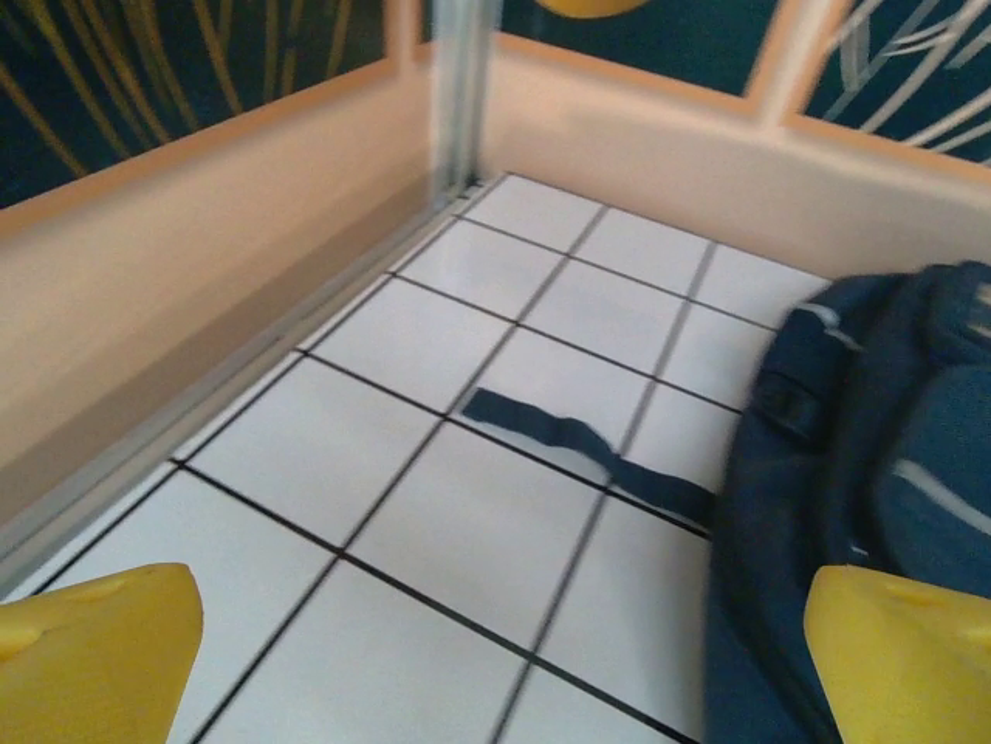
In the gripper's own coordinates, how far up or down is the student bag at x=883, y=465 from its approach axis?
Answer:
6.5 cm down.
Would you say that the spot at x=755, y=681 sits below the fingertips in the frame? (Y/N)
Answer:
Y.
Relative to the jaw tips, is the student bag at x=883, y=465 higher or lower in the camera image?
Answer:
Higher.
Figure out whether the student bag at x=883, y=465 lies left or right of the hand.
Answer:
Right.
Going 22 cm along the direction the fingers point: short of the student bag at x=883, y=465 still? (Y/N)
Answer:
N.
